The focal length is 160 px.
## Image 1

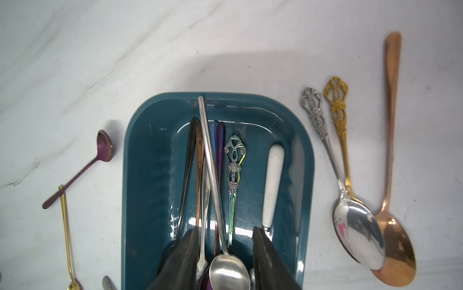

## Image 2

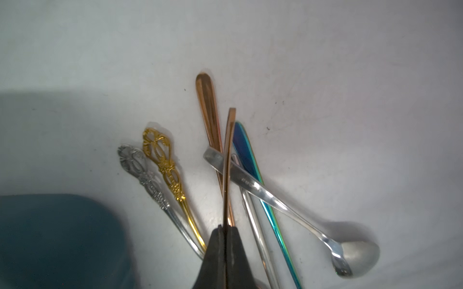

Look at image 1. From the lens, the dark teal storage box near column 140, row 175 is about 16.9 centimeters away.
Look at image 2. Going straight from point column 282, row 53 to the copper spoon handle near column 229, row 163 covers 7.4 centimeters.
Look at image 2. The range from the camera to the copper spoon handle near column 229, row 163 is 11.1 centimeters.
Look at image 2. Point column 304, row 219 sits 12.6 centimeters from the camera.
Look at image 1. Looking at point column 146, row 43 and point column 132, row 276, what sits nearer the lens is point column 132, row 276.
